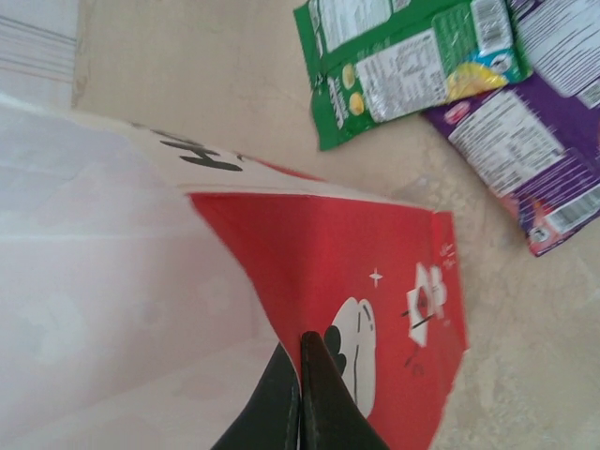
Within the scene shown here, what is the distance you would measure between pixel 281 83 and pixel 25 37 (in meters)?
0.34

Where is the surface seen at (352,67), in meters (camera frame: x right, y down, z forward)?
(0.044, -0.123, 0.287)

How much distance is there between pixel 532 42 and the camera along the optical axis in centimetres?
23.4

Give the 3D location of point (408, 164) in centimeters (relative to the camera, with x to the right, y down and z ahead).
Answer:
(9.4, -4.9, 30.6)

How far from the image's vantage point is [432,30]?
250 mm

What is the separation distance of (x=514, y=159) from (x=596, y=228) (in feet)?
0.26

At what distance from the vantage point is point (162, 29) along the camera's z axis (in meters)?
0.41

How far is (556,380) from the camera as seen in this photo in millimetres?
275

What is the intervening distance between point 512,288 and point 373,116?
17.2cm

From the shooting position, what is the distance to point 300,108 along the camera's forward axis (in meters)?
0.35

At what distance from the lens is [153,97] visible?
43.6cm

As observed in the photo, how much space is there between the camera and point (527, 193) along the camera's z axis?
241 millimetres

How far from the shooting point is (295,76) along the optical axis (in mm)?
345

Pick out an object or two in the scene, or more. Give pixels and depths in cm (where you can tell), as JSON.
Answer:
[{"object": "purple packet", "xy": [525, 150], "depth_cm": 23.7}, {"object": "green packet", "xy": [412, 66], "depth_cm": 26.2}, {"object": "paper bag", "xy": [356, 244]}]

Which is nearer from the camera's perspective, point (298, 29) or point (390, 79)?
point (390, 79)

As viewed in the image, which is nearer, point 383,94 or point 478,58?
point 478,58

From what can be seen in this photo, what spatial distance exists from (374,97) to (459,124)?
67 mm

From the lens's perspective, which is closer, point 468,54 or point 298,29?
point 468,54
